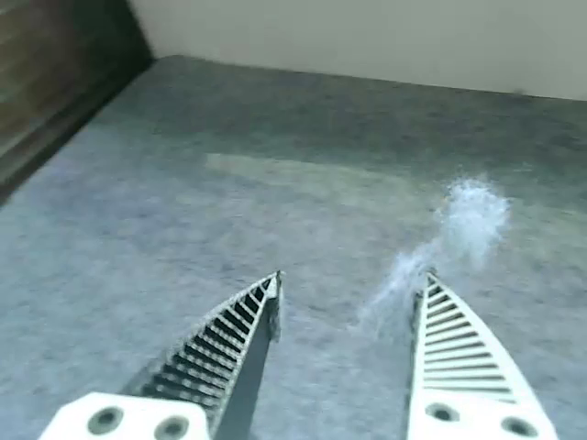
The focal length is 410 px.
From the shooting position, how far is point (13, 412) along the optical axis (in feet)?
0.970

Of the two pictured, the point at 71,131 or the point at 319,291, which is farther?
the point at 71,131

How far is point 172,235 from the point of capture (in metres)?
0.374

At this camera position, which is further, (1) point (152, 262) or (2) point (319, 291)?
(1) point (152, 262)

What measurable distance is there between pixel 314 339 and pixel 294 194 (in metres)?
0.140

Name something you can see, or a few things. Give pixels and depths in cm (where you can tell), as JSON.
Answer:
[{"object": "pale wall", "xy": [366, 37], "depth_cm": 44.3}, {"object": "blurred clear bottle", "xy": [448, 233]}]

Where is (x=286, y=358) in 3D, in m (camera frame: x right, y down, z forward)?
(-0.005, 0.096, 0.286)

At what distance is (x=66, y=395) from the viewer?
296mm

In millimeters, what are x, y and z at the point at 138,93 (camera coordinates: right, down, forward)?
(-198, -161, 533)

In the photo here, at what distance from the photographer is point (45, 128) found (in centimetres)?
50.0

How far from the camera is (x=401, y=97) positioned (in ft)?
1.453

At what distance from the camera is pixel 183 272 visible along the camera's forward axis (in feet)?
1.135

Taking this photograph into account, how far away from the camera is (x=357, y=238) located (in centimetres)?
33.8

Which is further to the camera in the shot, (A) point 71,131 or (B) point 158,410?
(A) point 71,131

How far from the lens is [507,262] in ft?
0.989

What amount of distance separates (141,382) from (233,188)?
319mm

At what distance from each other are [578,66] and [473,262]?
228mm

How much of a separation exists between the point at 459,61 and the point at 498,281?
24.3 centimetres
